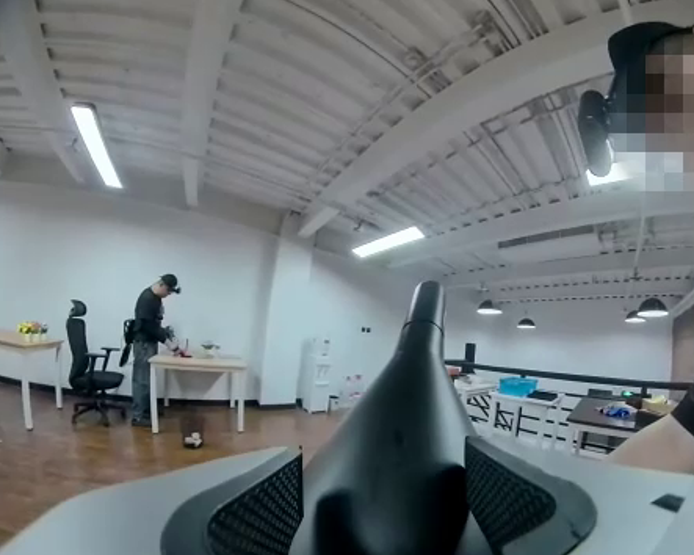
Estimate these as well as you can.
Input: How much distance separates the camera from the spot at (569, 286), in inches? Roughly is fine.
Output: I'd say 148 in.
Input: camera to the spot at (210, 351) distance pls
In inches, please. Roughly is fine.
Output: The depth is 106 in.
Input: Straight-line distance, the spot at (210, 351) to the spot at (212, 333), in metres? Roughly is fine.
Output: Straight line: 0.35 m.
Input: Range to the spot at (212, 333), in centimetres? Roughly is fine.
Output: Somewhere near 297 cm.
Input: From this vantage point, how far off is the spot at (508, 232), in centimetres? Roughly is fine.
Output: It's about 257 cm away.
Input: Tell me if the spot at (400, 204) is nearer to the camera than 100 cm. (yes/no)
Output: no
